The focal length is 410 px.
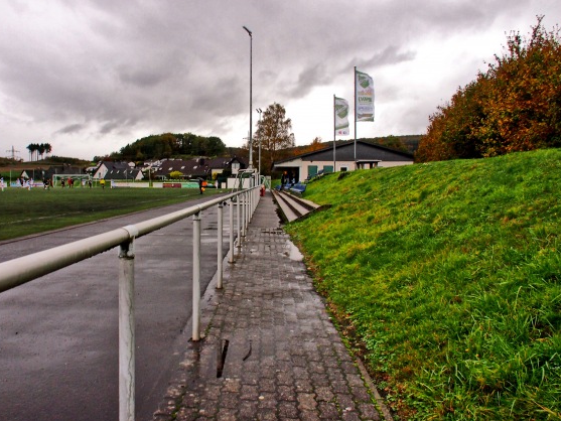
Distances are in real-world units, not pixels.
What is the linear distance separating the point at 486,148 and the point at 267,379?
796 inches

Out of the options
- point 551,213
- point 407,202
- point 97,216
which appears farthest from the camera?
point 97,216

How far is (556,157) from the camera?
6979mm

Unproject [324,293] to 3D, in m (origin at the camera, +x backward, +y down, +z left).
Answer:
(-5.31, 1.08, -0.58)

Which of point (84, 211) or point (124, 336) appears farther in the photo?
point (84, 211)

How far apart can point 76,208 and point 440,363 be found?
774 inches

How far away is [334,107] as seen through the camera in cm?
2872

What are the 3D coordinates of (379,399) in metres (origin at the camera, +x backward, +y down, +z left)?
(-2.69, 1.24, -0.65)

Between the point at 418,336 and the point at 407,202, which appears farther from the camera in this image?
the point at 407,202

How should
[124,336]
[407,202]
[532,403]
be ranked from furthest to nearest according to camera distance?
[407,202] → [532,403] → [124,336]

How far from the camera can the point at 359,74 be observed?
76.4 ft

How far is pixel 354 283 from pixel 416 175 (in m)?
7.04

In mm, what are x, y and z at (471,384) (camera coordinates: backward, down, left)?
(-2544, 1079, -1188)

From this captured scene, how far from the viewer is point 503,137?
59.0ft

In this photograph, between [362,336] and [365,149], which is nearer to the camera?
[362,336]

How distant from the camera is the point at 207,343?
11.6 feet

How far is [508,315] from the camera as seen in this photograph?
299 cm

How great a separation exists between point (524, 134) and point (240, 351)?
15410 mm

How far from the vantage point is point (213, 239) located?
10158 millimetres

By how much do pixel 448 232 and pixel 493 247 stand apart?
4.10 feet

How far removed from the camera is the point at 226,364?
3.13 meters

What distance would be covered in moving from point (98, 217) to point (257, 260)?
10.0 meters

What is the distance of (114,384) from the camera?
284 cm
